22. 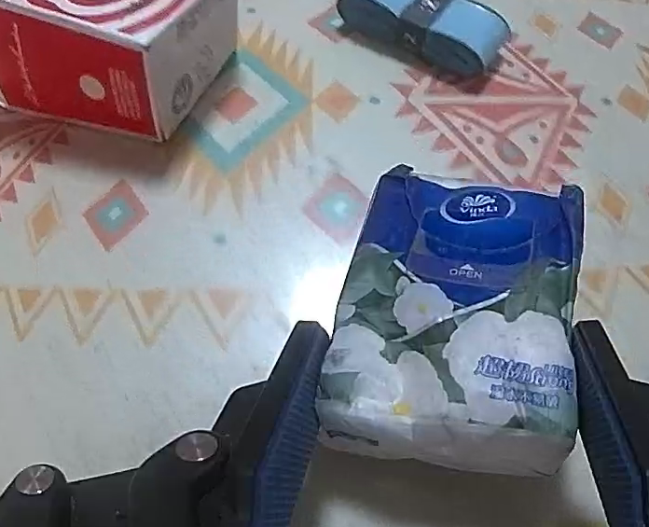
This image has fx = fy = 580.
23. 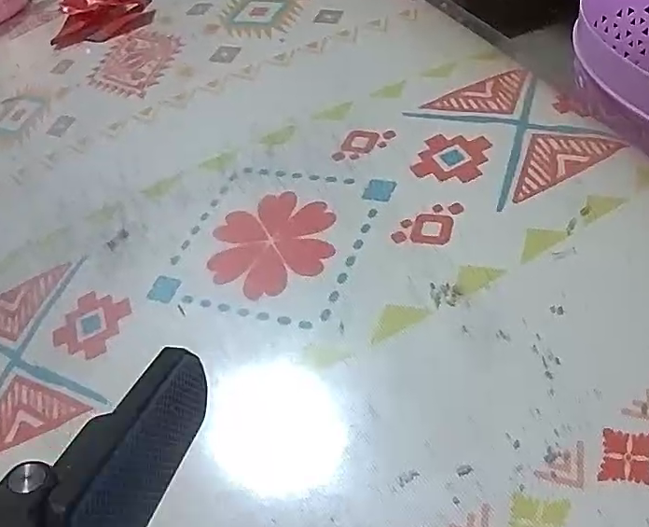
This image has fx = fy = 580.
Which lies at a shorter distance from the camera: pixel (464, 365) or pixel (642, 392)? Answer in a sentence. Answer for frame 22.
Of the two, pixel (464, 365) and pixel (642, 392), the one nearest the camera is pixel (642, 392).
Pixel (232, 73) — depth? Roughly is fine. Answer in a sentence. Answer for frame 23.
The z-distance from the camera to pixel (232, 73) is 32 cm.
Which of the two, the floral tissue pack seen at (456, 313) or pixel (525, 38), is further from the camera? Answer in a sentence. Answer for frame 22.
Between pixel (525, 38) and the floral tissue pack seen at (456, 313), the one that lies farther from the camera is pixel (525, 38).
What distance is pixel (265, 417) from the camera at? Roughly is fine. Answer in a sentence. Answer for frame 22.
From where the picture was taken, pixel (265, 417) is about 9 cm away.
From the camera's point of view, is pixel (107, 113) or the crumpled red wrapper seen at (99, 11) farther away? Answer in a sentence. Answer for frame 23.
Between the crumpled red wrapper seen at (99, 11) and pixel (107, 113), the object deeper in the scene is the crumpled red wrapper seen at (99, 11).
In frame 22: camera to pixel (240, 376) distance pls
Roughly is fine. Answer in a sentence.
In camera coordinates, pixel (240, 376) has a depth of 15 cm.
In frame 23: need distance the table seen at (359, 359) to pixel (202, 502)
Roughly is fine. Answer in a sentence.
In the real scene, the table seen at (359, 359) and pixel (202, 502) are separated by 7 cm, point to point.
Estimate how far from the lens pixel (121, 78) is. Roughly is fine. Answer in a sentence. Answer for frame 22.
Looking through the camera, pixel (121, 78) is about 16 cm away.
